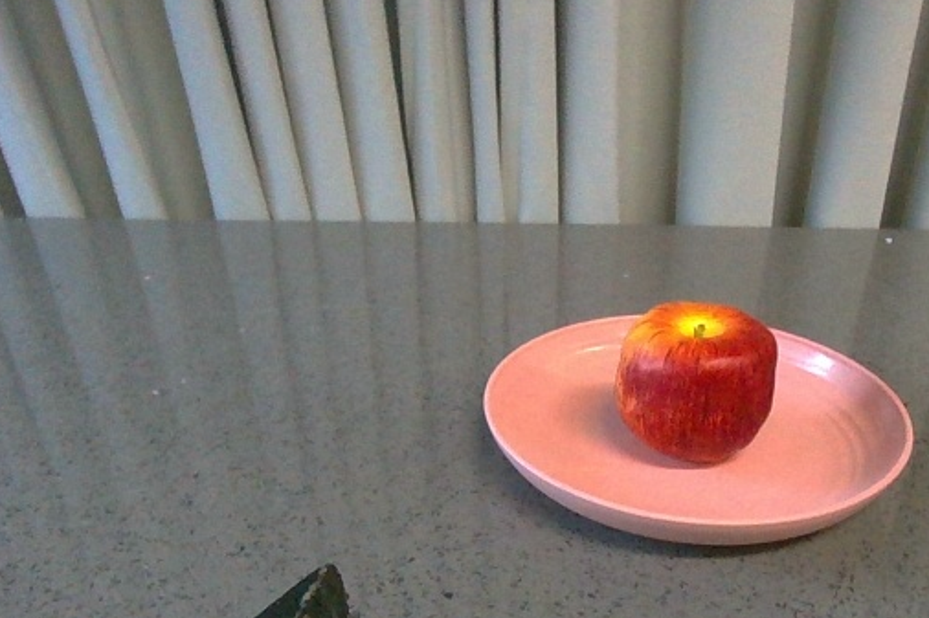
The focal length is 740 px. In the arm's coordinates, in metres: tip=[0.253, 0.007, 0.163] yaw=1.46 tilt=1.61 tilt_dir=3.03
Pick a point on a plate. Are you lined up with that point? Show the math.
Plate: pixel (830, 448)
Spot straight below the gripper: below the image
Gap right in the image: about 0.116 m
Gap up in the image: about 0.221 m
Image right, in the arm's axes = (cos(yaw), sin(yaw)) = (cos(1.46), sin(1.46)) = (0.111, 0.994)
Image up, in the arm's axes = (-sin(yaw), cos(yaw)) = (-0.994, 0.111)
Move = gap right * image right + gap up * image up = 0.116 * (0.111, 0.994) + 0.221 * (-0.994, 0.111) = (-0.207, 0.140) m
Goal = tip + move = (0.253, 0.007) + (-0.207, 0.140) = (0.046, 0.147) m
Distance to move = sqrt((-0.207)^2 + 0.140^2) = 0.250 m
Lined up (within 0.02 m)? 0.250 >= 0.02, so no
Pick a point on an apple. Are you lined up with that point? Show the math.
Apple: pixel (696, 365)
Spot straight below the gripper: below the image
Gap right in the image: about 0.042 m
Gap up in the image: about 0.194 m
Image right, in the arm's axes = (cos(yaw), sin(yaw)) = (cos(1.46), sin(1.46)) = (0.111, 0.994)
Image up, in the arm's axes = (-sin(yaw), cos(yaw)) = (-0.994, 0.111)
Move = gap right * image right + gap up * image up = 0.042 * (0.111, 0.994) + 0.194 * (-0.994, 0.111) = (-0.188, 0.063) m
Goal = tip + move = (0.253, 0.007) + (-0.188, 0.063) = (0.065, 0.070) m
Distance to move = sqrt((-0.188)^2 + 0.063^2) = 0.198 m
Lined up (within 0.02 m)? 0.198 >= 0.02, so no
